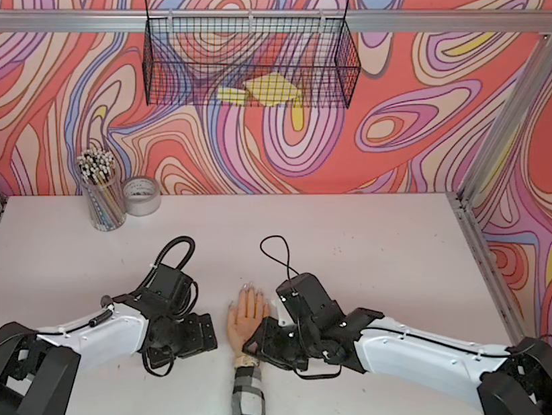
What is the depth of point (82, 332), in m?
0.565
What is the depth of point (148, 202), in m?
1.180
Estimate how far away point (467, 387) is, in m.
0.504
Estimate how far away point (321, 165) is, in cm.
121.0
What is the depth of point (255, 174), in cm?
122.6
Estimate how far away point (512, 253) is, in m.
1.095
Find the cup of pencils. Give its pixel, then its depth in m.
(105, 196), 1.085 m
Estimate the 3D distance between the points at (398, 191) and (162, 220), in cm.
61.4
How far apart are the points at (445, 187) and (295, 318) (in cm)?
76.0
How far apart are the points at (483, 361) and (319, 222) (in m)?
0.716
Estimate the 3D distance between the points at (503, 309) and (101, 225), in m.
0.907
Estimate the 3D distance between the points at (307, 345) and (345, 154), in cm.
63.2
